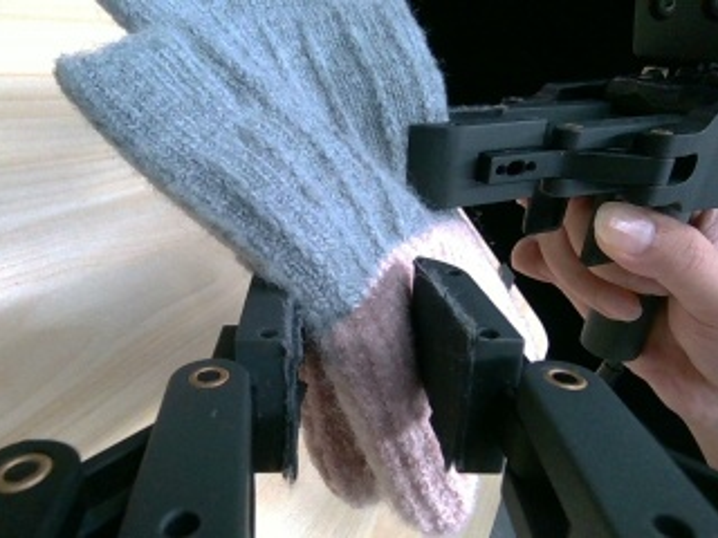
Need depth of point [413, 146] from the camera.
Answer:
Close to 135mm.
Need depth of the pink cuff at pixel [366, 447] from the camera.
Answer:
Close to 93mm.
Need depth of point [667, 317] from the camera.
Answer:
Close to 212mm.
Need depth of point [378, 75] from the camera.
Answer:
Close to 125mm.
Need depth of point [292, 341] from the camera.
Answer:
Close to 82mm.
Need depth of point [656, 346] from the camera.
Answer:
Close to 220mm.
